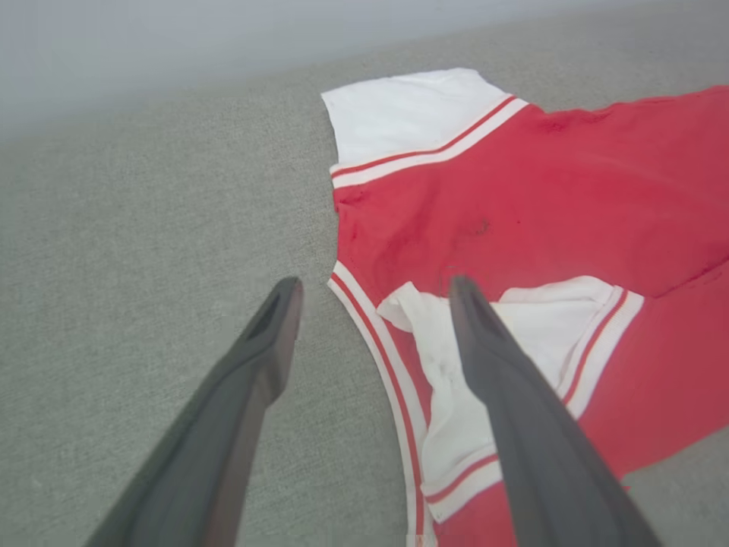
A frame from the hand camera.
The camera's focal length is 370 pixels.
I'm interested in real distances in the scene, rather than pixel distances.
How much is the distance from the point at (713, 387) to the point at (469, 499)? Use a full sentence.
The real-world distance between the point at (713, 387) and the point at (469, 499) is approximately 171 millimetres.
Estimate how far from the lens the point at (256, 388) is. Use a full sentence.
The point at (256, 388) appears at a camera distance of 76 millimetres.
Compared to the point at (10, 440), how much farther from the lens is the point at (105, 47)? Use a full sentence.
The depth gap between the point at (10, 440) and the farther point at (105, 47) is 191 millimetres.
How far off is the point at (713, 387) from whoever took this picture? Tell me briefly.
The point at (713, 387) sits 208 millimetres from the camera.
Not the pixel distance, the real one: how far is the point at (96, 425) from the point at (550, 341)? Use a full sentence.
Measured point to point, the point at (96, 425) and the point at (550, 341) are 252 millimetres apart.
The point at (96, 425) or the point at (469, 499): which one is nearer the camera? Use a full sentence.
Weighing the point at (96, 425) against the point at (469, 499) for camera distance, the nearer is the point at (469, 499).
